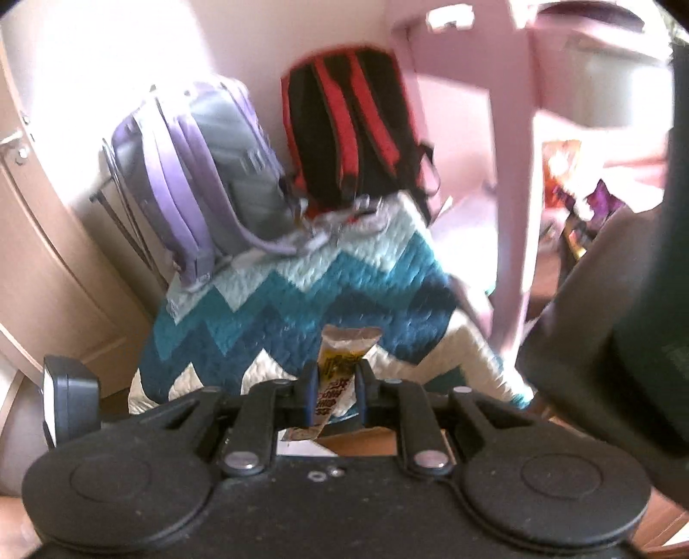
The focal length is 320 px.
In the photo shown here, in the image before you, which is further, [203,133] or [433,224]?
[433,224]

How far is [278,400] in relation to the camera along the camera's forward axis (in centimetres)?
9.0

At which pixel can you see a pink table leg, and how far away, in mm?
(512, 171), 293 mm

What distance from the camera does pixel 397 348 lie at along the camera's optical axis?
424 mm

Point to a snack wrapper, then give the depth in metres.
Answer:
(344, 351), 0.120 metres

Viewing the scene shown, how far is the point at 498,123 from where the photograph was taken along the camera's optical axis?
10.69 inches

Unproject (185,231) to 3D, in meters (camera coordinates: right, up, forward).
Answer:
(-0.280, 0.112, 0.541)

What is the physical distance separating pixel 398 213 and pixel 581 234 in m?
0.42

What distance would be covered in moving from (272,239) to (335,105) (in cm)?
32.1

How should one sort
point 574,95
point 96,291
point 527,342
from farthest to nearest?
1. point 96,291
2. point 527,342
3. point 574,95

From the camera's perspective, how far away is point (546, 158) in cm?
62.4

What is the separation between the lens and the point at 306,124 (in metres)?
0.60

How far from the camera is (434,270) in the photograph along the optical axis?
494 millimetres

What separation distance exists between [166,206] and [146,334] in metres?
0.65

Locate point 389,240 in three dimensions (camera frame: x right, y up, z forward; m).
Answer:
(0.098, 0.095, 0.588)

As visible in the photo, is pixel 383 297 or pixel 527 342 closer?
pixel 527 342

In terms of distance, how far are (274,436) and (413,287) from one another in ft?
1.44

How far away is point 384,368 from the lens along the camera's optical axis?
17.55 inches

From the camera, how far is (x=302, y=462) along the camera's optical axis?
2.24 inches
